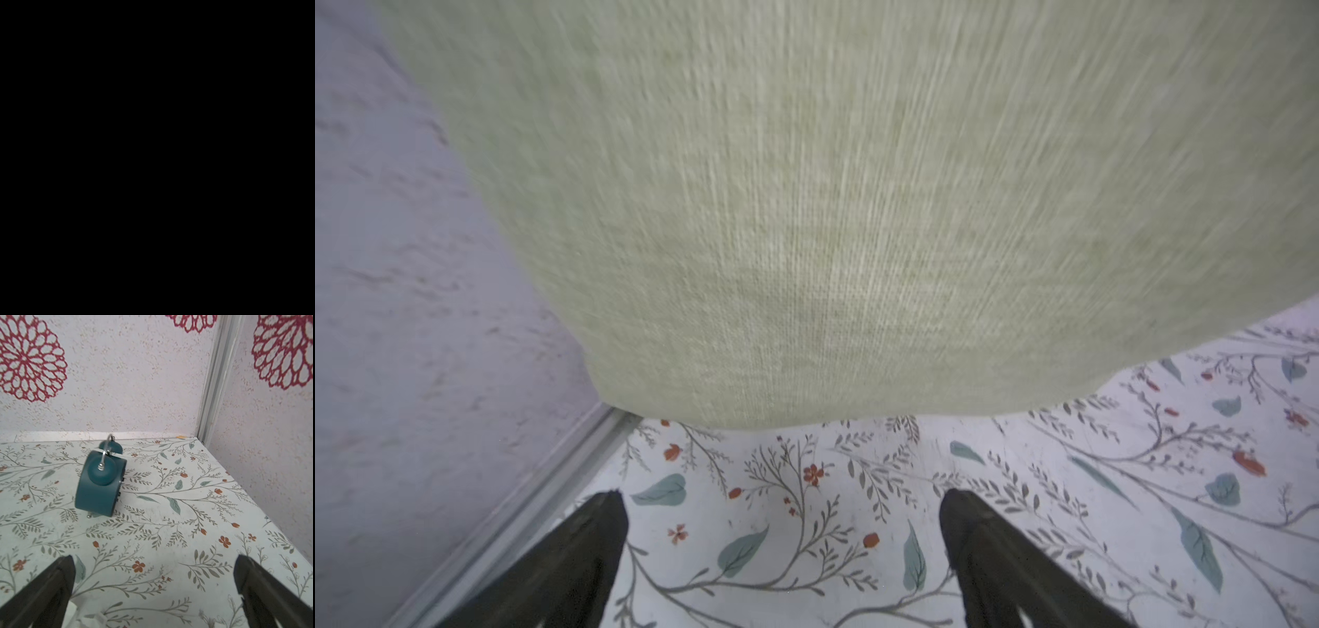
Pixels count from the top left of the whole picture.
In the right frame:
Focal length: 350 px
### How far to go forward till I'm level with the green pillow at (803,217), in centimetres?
3.6 cm

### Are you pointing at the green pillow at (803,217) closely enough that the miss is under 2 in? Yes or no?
no

